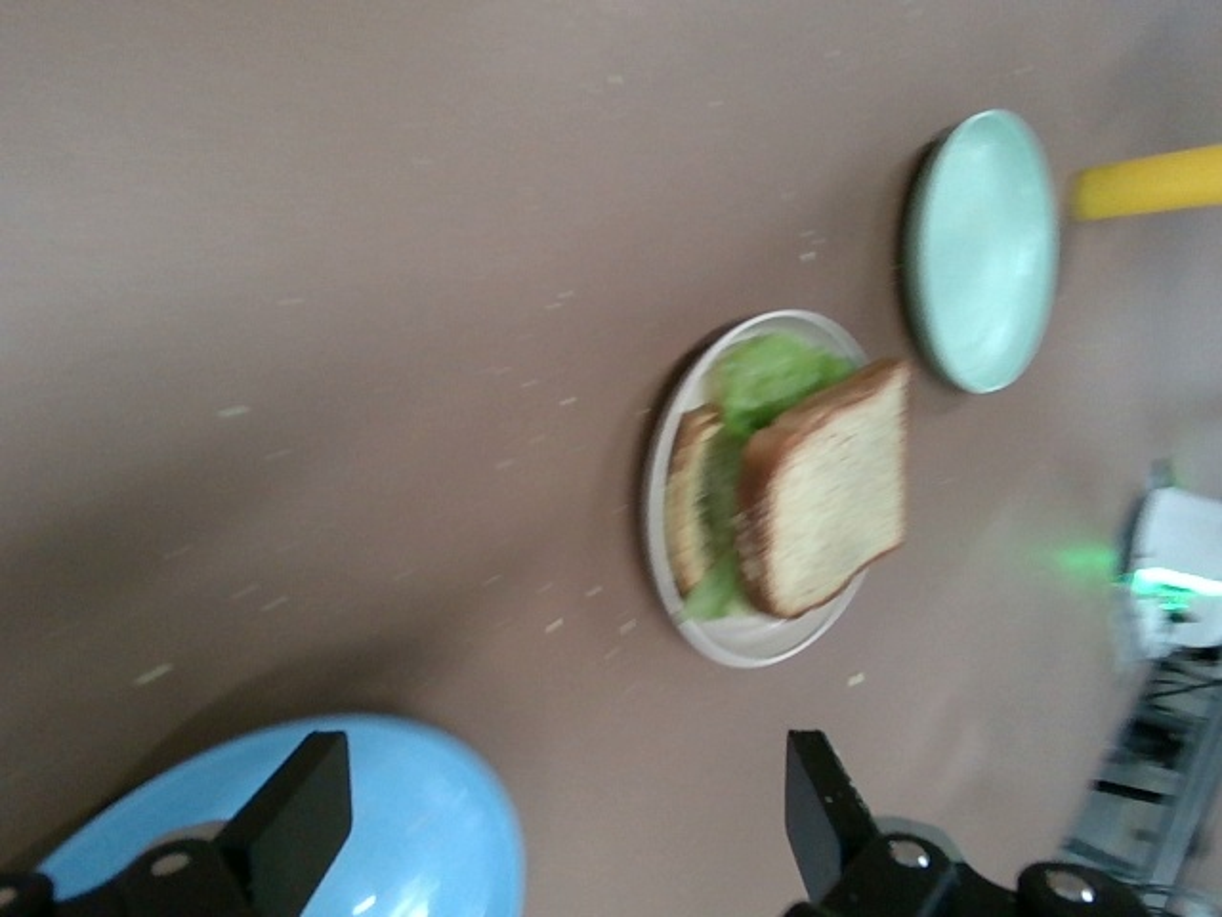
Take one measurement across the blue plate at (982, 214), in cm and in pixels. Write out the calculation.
Physical size ≈ 19.8 cm
Edge pixels: (981, 113), (981, 392)
Size in the image = 392 - 113 = 279 px
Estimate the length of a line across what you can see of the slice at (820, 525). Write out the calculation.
Physical size ≈ 11.3 cm
Edge pixels: (819, 605), (824, 391)
Size in the image = √((824 - 819)² + (605 - 391)²) = 214 px
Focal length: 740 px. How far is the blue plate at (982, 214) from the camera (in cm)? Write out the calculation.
Depth = focal length × physical size / size in the image = 740 × 19.8 / 279 = 52.5 cm
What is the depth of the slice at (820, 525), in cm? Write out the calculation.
Depth = focal length × physical size / size in the image = 740 × 11.3 / 214 = 39.1 cm
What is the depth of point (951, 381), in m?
0.57
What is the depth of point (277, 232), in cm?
26.7
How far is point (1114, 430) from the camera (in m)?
0.80
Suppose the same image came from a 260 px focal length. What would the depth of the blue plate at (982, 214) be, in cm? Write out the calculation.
Depth = focal length × physical size / size in the image = 260 × 19.8 / 279 = 18.5 cm
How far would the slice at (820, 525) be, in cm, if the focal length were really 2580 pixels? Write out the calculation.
Depth = focal length × physical size / size in the image = 2580 × 11.3 / 214 = 136.2 cm
